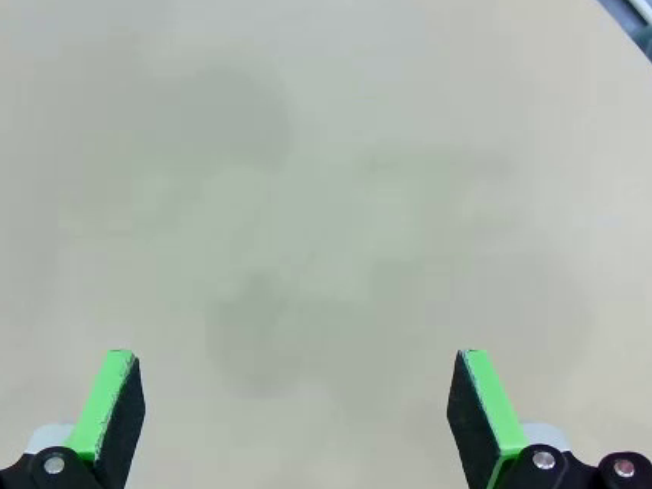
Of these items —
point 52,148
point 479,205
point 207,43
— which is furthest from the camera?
point 479,205

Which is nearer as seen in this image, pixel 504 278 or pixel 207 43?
pixel 207 43

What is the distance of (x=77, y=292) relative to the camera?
0.240 m

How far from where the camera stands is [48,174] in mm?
239

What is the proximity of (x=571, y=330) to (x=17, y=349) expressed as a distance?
0.303 m

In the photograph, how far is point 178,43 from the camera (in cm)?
25.8

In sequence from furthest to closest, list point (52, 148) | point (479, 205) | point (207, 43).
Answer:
point (479, 205) > point (207, 43) > point (52, 148)

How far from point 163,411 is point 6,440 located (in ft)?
0.266

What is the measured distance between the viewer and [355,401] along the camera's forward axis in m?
0.271

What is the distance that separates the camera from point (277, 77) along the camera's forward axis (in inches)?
10.67

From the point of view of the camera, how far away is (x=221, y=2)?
26.5cm

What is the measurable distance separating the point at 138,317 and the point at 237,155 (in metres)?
0.091

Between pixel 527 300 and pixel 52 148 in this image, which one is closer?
pixel 52 148

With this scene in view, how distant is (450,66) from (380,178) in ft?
0.265

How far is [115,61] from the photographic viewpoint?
25.0cm

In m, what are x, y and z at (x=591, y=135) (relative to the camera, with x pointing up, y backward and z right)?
(0.068, -0.323, 0.171)

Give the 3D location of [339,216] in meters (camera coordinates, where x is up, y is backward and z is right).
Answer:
(0.014, -0.275, 0.007)

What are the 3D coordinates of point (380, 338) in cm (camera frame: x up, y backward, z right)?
(-4.8, -27.7, 2.8)

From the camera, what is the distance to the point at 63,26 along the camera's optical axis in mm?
243

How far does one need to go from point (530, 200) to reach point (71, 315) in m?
0.253

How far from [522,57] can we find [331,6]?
12.3 cm

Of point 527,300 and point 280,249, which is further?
point 527,300

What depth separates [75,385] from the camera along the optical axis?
0.776 ft
